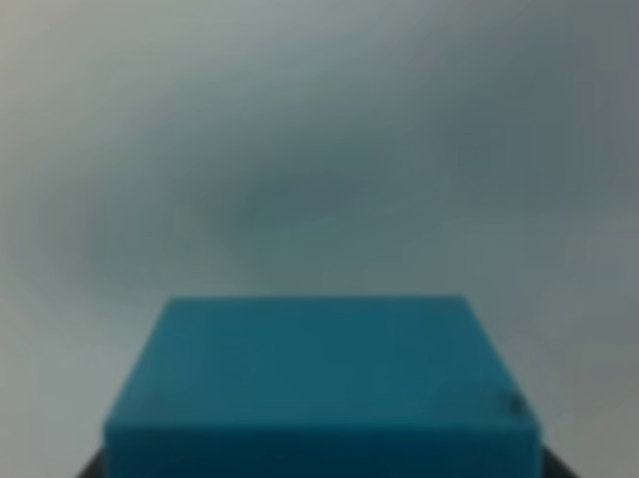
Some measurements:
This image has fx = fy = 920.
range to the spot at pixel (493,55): 6 inches
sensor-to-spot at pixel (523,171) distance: 6 inches
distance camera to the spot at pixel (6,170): 6 inches
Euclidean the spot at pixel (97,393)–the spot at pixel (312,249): 2 inches
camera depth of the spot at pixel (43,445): 7 inches
